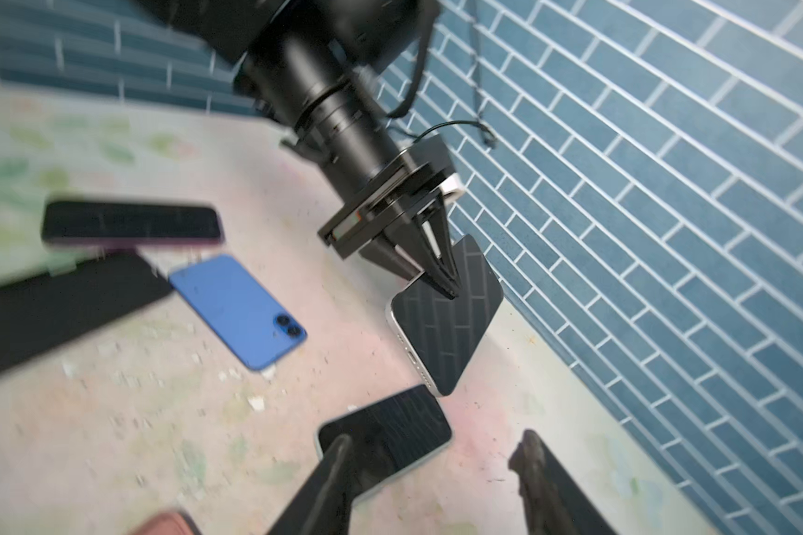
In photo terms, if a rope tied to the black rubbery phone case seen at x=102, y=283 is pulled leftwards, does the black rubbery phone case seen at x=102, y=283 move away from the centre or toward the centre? away from the centre
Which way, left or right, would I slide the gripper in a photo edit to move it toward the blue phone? left
